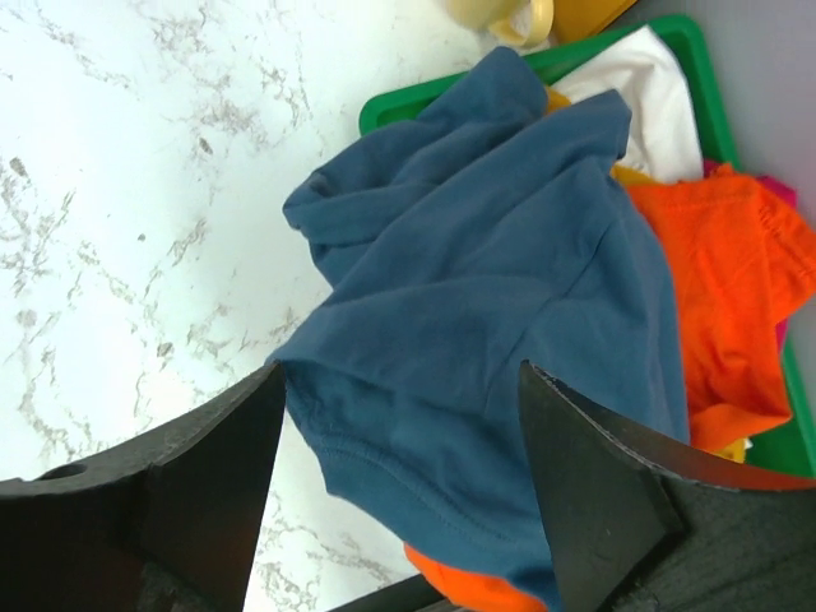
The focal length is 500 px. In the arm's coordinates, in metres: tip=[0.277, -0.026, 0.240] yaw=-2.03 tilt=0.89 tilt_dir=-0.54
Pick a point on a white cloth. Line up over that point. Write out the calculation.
White cloth: at (639, 66)
Spot straight below the gripper: (371, 342)
Error right in the picture: about 0.177 m
Error up in the picture: about 0.186 m
Picture right, in the arm's axes = (cos(yaw), sin(yaw)) = (cos(-2.03), sin(-2.03)) = (-0.443, -0.896)
Picture up, in the arm's axes = (-sin(yaw), cos(yaw)) = (0.896, -0.443)
Move = error right * picture right + error up * picture up = 0.177 * (-0.443, -0.896) + 0.186 * (0.896, -0.443) = (0.088, -0.241) m
Goal = tip + move = (0.277, -0.026) + (0.088, -0.241) = (0.365, -0.267) m
Distance to move = sqrt(0.088^2 + (-0.241)^2) = 0.257 m
Lined up to begin with (within 0.02 m)? 0.257 >= 0.02, so no
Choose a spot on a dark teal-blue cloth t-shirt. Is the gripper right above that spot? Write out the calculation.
Dark teal-blue cloth t-shirt: at (477, 241)
Spot straight below the gripper: (371, 342)
Error right in the picture: about 0.046 m
Error up in the picture: about 0.055 m
Picture right, in the arm's axes = (cos(yaw), sin(yaw)) = (cos(-2.03), sin(-2.03)) = (-0.443, -0.896)
Picture up, in the arm's axes = (-sin(yaw), cos(yaw)) = (0.896, -0.443)
Move = error right * picture right + error up * picture up = 0.046 * (-0.443, -0.896) + 0.055 * (0.896, -0.443) = (0.029, -0.066) m
Goal = tip + move = (0.277, -0.026) + (0.029, -0.066) = (0.306, -0.092) m
Distance to move = sqrt(0.029^2 + (-0.066)^2) = 0.072 m
Lined up (within 0.02 m)? 0.072 >= 0.02, so no
